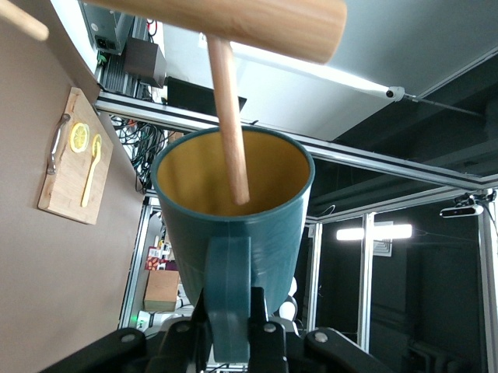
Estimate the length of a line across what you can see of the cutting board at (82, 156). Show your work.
Physical size ≈ 24.2 cm
Endpoints: (66, 217), (95, 113)
Apparent size = √((95 − 66)² + (217 − 113)²) = 108 px
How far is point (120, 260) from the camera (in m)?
1.438
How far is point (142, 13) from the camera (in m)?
0.109
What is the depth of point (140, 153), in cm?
138.8
